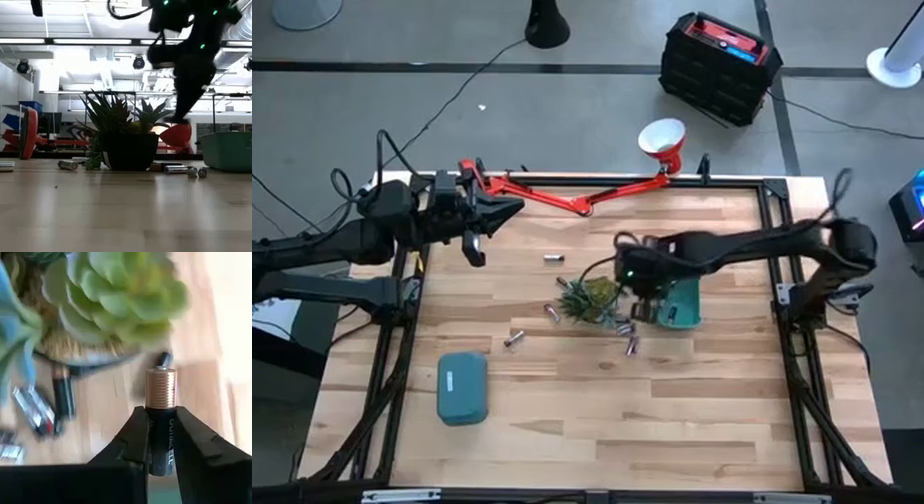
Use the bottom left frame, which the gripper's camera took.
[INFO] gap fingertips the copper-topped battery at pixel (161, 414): 15mm.
